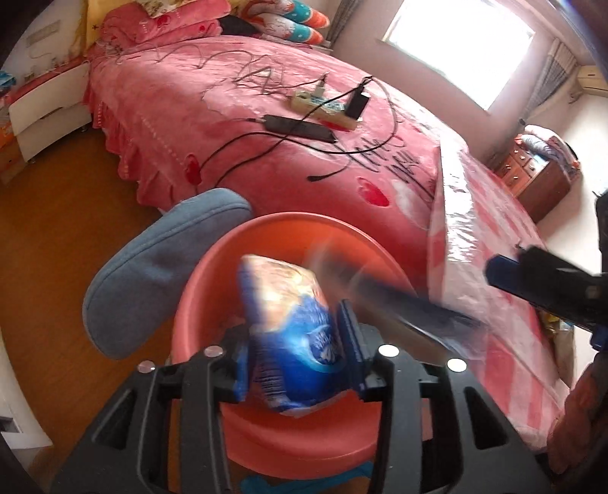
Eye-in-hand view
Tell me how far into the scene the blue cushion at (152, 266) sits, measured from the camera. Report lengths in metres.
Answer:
Approximately 0.18 m
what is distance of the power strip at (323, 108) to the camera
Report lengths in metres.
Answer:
Approximately 0.46 m
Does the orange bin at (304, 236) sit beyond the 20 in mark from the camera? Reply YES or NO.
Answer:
NO
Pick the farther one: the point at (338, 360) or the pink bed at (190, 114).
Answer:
The pink bed at (190, 114)
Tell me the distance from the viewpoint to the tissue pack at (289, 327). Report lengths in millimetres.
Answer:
Approximately 91 mm
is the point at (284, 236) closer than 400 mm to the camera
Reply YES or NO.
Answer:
YES
